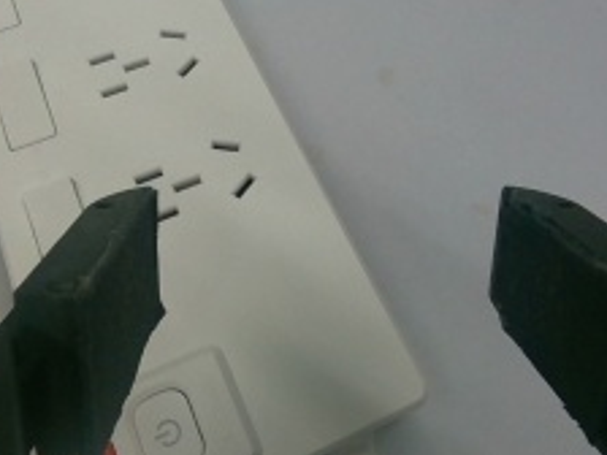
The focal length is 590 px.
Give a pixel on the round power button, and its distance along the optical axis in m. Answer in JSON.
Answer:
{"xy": [166, 434], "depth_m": 0.137}

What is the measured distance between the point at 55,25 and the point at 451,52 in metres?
0.138

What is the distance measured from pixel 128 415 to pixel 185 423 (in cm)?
1.3

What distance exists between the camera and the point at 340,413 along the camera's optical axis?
142mm

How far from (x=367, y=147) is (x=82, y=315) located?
0.143m

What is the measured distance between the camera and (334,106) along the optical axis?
0.203 m

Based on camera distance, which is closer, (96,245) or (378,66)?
(96,245)

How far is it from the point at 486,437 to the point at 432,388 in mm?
19

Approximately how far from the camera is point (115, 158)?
0.532 feet

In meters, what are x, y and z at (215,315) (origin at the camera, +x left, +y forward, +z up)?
(0.022, 0.148, -0.022)

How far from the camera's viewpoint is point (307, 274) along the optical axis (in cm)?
15.4

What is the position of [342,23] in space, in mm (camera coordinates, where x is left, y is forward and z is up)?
(-15, 218, 77)

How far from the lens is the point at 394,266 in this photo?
183 mm

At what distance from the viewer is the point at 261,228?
0.158 meters

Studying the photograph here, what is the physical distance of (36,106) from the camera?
16.6 centimetres

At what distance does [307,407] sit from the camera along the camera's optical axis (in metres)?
0.142

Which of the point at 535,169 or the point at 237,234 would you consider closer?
the point at 237,234

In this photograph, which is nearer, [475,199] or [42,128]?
[42,128]
